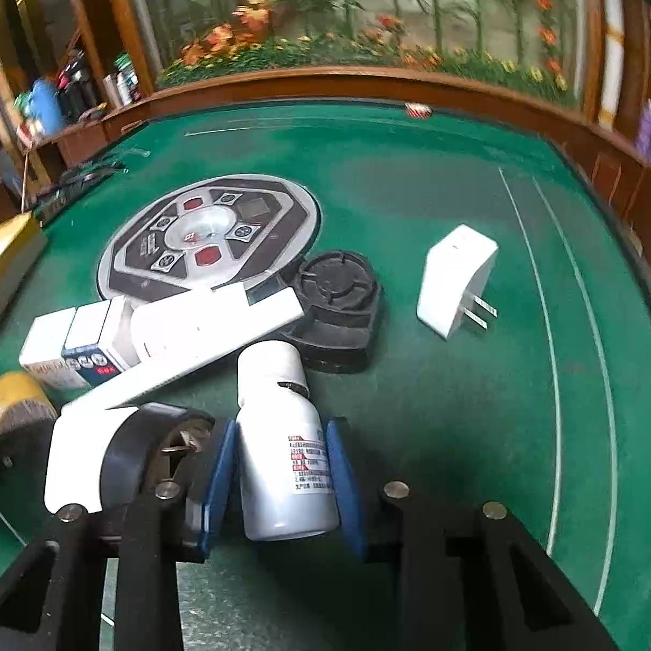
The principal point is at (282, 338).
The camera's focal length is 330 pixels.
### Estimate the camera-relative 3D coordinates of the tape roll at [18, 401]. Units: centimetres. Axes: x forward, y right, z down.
(13.4, -14.1, 3.3)

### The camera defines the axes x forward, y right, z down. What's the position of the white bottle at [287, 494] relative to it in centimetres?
(8.7, 0.2, 4.4)

